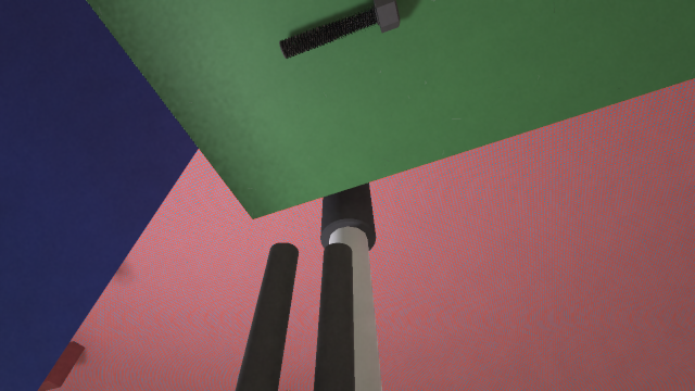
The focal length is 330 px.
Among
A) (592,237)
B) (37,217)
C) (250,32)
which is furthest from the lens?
(592,237)

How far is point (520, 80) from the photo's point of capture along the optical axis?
0.397 m

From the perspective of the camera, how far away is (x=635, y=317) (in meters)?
2.019

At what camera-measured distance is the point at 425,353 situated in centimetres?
223.6

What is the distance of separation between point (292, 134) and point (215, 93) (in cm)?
10.3

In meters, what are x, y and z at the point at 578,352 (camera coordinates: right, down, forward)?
(1.595, 1.084, 2.275)

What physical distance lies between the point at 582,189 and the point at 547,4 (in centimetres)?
131.8

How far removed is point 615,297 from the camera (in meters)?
1.880

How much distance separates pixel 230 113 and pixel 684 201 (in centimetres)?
193.4

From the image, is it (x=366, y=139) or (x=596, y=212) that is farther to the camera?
(x=596, y=212)

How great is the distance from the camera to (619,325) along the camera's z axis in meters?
2.069

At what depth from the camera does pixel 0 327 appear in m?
0.412

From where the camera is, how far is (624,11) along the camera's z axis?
1.160 feet

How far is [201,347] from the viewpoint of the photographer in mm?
2118

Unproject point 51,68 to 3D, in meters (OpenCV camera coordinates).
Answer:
(-0.521, -0.223, 0.579)

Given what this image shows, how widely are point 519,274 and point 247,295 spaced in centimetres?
146.2

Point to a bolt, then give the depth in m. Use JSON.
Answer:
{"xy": [332, 32], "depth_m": 0.339}

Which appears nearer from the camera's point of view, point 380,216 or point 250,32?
point 250,32
